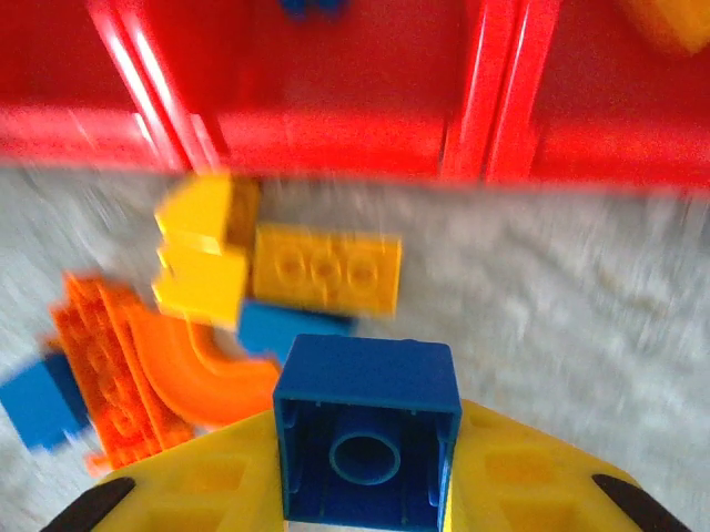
The 3D distance between pixel 555,131 and pixel 536,375 comes to 11.1 cm.
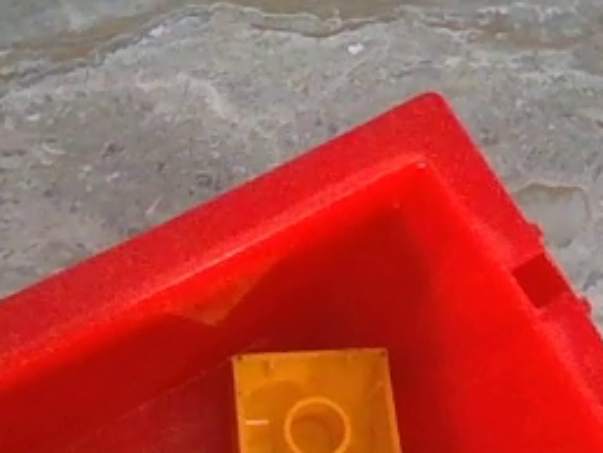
The 3D distance between pixel 520,367 and pixel 283,423 comes to 5.2 cm.
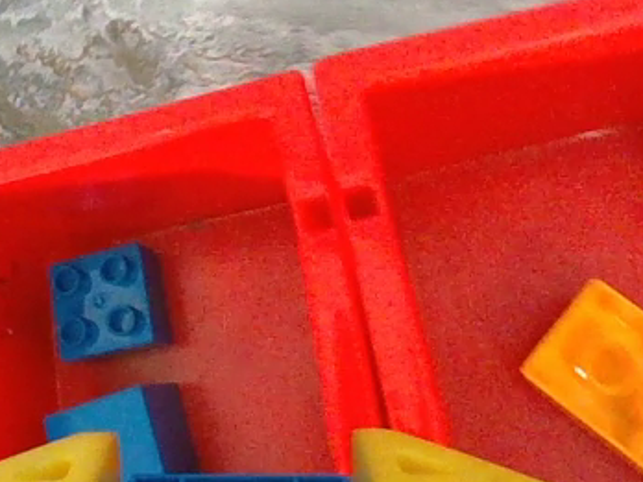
The 3D distance between pixel 239,268 and pixel 50,12 comes to 12.9 cm.
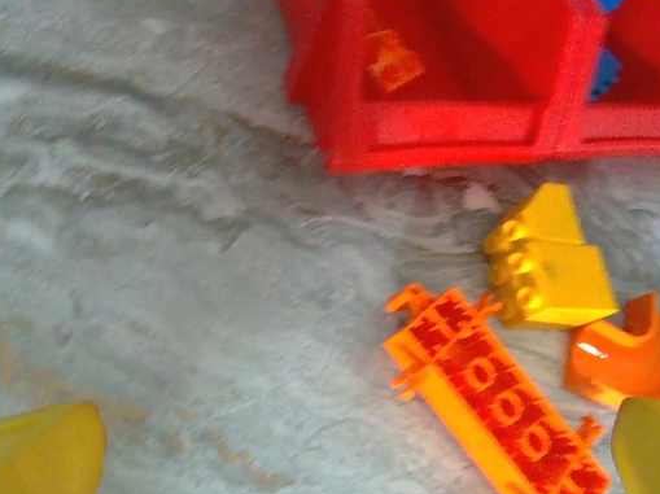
The 3D distance between pixel 88,266 and pixel 602,359 comes to 22.2 cm.
